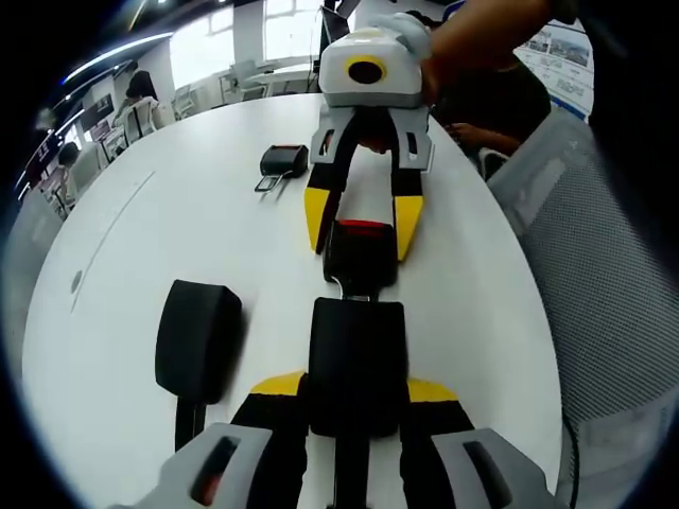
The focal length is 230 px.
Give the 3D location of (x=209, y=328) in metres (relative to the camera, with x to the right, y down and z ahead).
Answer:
(-0.080, 0.031, 0.107)

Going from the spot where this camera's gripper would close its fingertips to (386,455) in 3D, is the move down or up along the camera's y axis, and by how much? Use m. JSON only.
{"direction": "down", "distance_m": 0.047}

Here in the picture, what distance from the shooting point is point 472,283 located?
0.166 meters

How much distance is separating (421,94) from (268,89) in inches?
83.20

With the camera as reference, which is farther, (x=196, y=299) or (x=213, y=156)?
(x=213, y=156)

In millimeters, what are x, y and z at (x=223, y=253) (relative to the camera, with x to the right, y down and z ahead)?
(-109, -16, 170)

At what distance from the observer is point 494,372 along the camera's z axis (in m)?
0.125

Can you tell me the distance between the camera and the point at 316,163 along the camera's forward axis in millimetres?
163

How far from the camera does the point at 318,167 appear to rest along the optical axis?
162 mm

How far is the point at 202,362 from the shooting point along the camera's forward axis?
0.320 feet

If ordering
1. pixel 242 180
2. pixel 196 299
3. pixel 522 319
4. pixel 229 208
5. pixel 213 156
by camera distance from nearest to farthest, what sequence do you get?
pixel 196 299
pixel 522 319
pixel 229 208
pixel 242 180
pixel 213 156

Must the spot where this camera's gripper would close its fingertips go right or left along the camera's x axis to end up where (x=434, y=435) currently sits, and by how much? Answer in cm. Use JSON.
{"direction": "right", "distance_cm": 2.6}

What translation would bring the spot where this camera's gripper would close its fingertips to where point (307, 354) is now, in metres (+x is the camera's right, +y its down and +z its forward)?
(-0.031, -0.008, 0.015)

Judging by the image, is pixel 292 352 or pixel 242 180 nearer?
pixel 292 352

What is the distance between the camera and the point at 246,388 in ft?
0.377

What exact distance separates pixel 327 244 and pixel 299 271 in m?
0.030

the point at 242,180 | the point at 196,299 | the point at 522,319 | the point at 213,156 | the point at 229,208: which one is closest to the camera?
the point at 196,299

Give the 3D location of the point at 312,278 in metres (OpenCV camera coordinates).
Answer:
(-0.028, 0.004, 0.161)

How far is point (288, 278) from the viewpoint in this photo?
160 millimetres

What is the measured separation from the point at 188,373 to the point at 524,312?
0.252m

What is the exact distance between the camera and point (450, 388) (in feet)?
0.396

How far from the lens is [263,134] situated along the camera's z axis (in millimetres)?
315

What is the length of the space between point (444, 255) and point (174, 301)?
207 mm

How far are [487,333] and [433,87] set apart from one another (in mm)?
214

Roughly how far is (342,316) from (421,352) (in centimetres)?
5.9

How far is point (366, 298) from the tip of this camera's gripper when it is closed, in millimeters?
53

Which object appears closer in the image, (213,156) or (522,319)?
(522,319)
